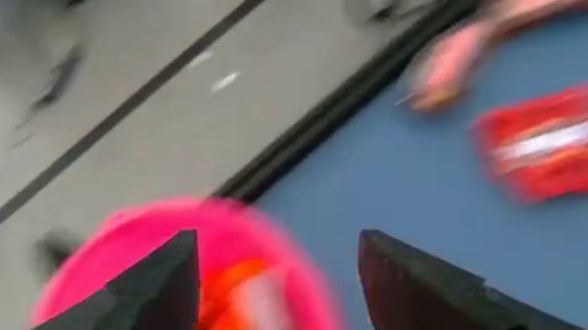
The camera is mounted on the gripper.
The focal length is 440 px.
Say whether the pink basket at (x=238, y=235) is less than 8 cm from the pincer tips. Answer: no
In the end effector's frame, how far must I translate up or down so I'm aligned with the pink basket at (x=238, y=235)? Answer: down: 4.5 cm
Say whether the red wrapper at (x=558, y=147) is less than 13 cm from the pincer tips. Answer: no
